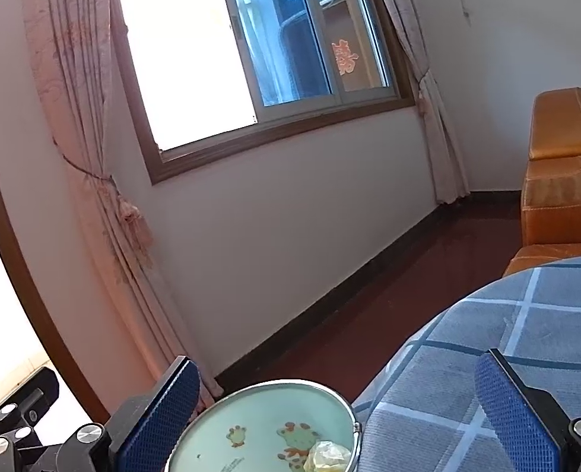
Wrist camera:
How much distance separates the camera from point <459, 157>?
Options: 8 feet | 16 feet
8 feet

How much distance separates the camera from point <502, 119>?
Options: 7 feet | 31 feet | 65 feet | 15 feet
7 feet

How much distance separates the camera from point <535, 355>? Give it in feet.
1 foot.

